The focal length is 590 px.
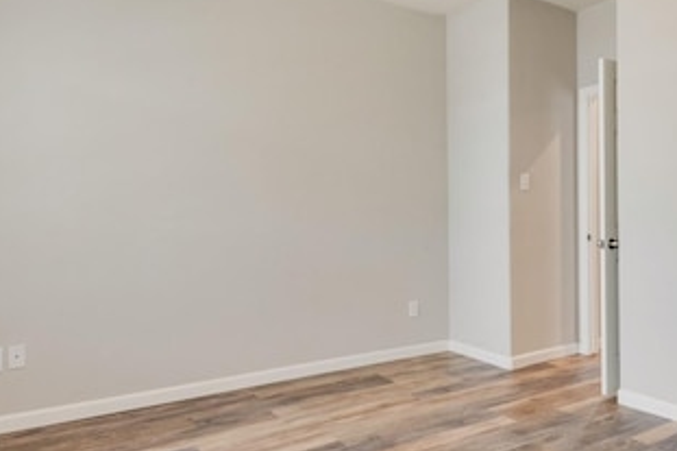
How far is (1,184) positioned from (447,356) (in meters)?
2.99

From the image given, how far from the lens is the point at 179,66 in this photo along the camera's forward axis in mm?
3774

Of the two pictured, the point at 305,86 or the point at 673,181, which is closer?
the point at 673,181

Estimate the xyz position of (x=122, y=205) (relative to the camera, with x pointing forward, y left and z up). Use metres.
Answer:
(3.65, 1.15, 0.11)

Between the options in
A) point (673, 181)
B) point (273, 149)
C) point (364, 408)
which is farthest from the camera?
point (273, 149)

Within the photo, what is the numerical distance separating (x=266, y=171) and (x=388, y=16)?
1.53 metres

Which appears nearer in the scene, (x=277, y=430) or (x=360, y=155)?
(x=277, y=430)

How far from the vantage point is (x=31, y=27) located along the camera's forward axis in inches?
136

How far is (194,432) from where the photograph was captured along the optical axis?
128 inches

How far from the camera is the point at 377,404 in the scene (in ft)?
11.4

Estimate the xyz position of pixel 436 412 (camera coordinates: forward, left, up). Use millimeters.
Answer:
(3240, -567, -1044)

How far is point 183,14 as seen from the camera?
378cm

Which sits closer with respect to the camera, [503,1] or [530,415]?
[530,415]

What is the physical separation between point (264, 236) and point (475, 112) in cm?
180

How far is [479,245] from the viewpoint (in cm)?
434

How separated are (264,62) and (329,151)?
72cm

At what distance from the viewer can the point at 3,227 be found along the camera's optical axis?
340cm

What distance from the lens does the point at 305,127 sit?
4.17m

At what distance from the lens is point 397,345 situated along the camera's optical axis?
4479 millimetres

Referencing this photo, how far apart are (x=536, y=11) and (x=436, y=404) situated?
9.45 ft

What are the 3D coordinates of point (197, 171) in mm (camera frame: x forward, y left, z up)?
(3840, 804, 333)

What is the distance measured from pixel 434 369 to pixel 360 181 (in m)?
1.45

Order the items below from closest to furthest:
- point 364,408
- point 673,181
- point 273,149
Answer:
point 673,181 < point 364,408 < point 273,149
